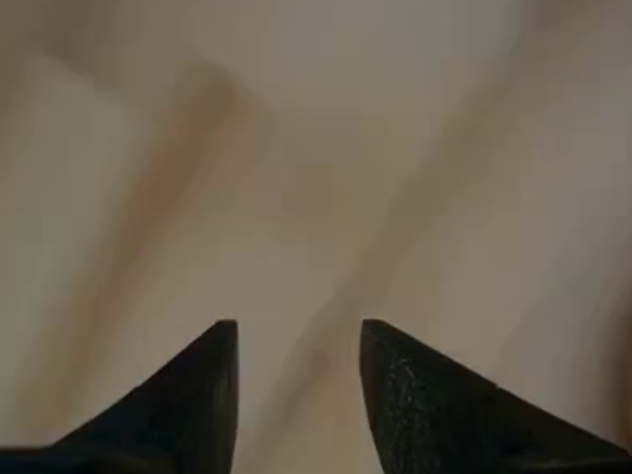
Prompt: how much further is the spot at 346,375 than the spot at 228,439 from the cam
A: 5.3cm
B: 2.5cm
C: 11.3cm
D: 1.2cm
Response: C

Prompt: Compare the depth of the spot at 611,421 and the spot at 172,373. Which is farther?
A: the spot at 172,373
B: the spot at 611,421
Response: B

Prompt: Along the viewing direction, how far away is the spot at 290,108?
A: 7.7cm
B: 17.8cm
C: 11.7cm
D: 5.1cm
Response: B

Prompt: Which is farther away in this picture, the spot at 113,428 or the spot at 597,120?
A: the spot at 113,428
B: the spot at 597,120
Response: B

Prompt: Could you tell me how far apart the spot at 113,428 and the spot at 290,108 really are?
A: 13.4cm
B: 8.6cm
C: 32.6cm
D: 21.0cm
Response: A

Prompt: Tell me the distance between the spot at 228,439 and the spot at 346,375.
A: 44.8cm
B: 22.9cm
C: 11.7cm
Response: C

